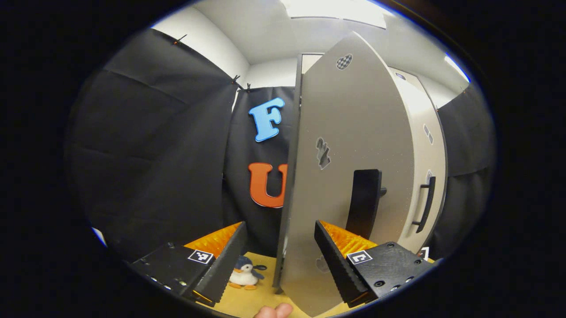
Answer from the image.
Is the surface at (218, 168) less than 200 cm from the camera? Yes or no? yes
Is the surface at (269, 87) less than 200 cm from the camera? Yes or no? yes
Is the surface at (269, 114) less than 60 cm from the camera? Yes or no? no
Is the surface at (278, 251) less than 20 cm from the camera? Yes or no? no
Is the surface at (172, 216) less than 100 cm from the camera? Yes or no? yes
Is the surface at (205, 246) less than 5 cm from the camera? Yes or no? no
